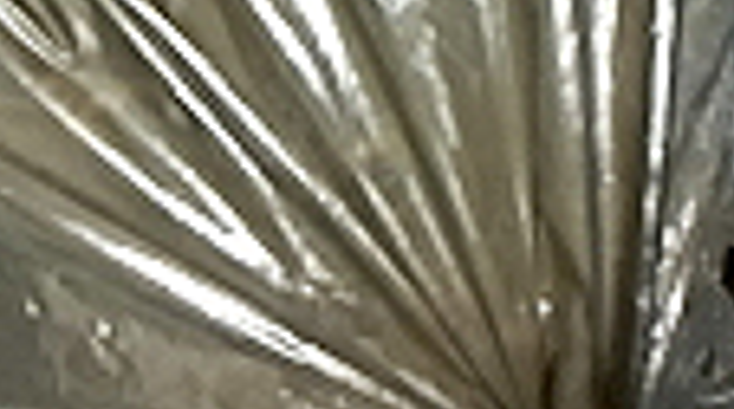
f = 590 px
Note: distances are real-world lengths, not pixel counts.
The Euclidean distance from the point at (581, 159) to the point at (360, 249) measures 2 in.
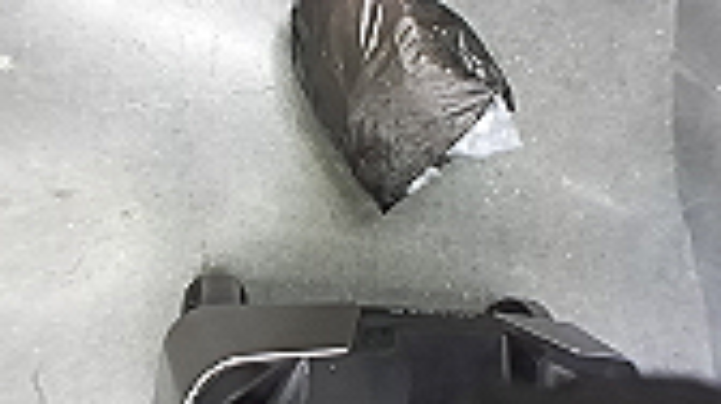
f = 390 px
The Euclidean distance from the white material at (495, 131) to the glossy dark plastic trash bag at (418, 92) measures 5 in.
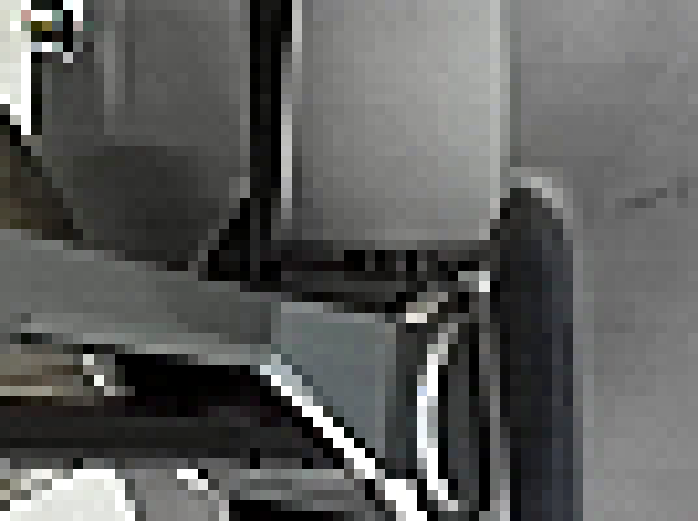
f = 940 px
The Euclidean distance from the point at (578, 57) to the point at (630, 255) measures 4 in.
